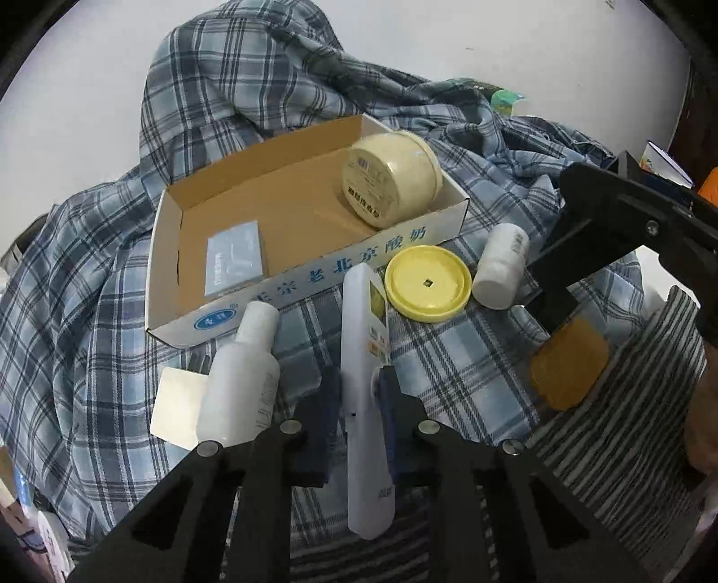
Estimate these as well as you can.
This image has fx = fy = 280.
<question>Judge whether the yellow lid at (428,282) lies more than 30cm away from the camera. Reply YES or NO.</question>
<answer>NO</answer>
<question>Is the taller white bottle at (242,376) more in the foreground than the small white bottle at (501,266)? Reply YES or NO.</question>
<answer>YES</answer>
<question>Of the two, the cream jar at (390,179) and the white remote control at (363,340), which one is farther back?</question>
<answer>The cream jar</answer>
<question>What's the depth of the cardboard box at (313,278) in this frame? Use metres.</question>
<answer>0.172m</answer>
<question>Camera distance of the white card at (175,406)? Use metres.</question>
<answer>0.134m</answer>
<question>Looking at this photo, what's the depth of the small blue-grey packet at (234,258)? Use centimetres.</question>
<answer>18.8cm</answer>
